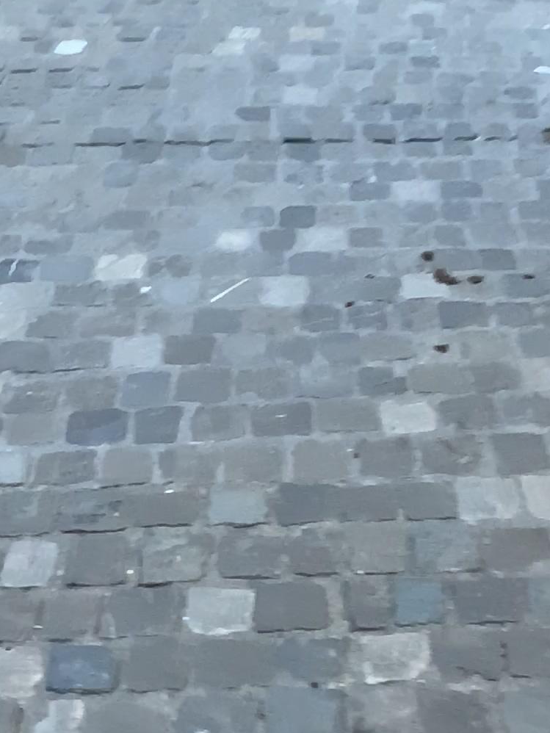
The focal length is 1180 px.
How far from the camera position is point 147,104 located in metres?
2.93

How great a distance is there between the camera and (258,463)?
6.12 feet

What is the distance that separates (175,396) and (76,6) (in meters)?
1.88

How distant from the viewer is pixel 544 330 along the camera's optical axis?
6.96ft

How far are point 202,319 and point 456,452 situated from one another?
0.57 meters

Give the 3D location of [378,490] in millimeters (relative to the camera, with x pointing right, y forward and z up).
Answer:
(158, 1803, -187)

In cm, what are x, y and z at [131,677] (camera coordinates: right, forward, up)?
(-18, 154, -39)

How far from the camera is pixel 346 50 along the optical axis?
317cm

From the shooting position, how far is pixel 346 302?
222 centimetres

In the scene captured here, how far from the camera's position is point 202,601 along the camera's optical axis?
5.38 ft

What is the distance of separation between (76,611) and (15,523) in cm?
21

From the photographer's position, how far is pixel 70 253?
2.38 metres

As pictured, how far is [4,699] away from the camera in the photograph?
151 centimetres

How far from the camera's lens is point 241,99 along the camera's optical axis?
2942 millimetres

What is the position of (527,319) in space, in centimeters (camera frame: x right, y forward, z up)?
(47, 215, 9)
